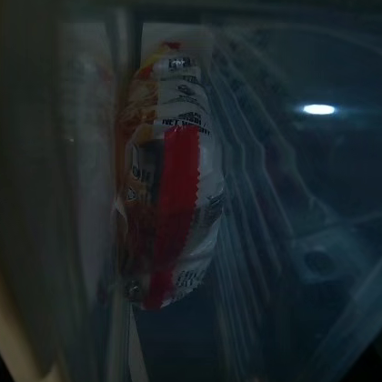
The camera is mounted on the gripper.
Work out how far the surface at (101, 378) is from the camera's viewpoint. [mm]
116 mm
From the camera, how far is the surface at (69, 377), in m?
0.11 m
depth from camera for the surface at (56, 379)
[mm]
115 mm
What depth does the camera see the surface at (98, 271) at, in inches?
6 in
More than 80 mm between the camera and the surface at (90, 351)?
yes
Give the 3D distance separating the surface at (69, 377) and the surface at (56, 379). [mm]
6 mm
